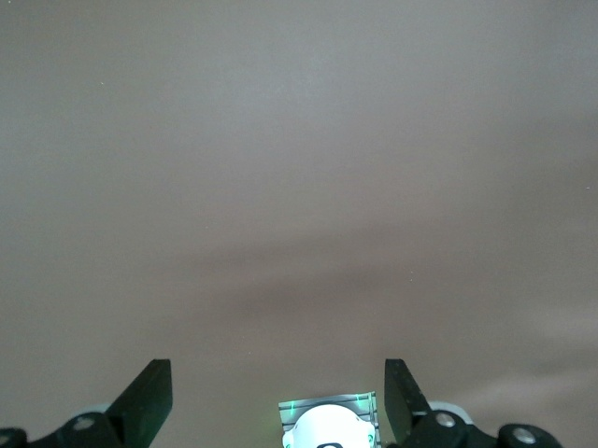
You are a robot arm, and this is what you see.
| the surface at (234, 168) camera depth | 0.615 m. |
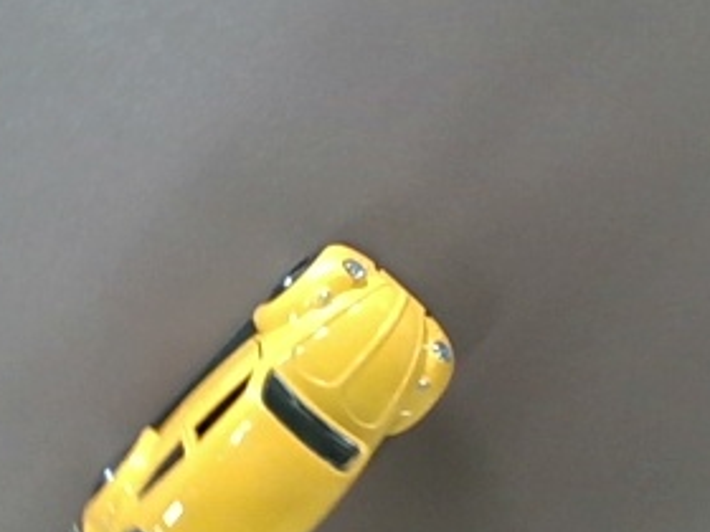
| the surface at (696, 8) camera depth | 0.257 m. |
